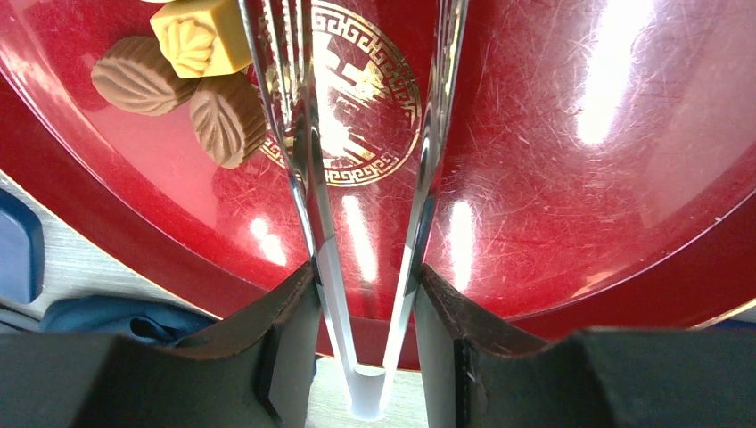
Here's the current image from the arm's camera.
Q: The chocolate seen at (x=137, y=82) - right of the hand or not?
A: No.
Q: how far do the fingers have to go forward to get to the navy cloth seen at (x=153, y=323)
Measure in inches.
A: 2 inches.
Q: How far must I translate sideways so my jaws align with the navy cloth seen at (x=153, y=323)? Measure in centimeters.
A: Left 17 centimeters.
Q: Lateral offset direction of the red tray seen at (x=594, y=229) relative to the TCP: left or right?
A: Right.
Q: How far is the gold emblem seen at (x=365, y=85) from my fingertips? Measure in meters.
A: 0.07 meters.
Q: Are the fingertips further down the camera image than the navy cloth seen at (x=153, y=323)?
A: No.
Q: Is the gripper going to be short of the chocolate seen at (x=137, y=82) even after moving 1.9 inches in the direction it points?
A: No.
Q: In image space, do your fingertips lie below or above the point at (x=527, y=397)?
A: Above.
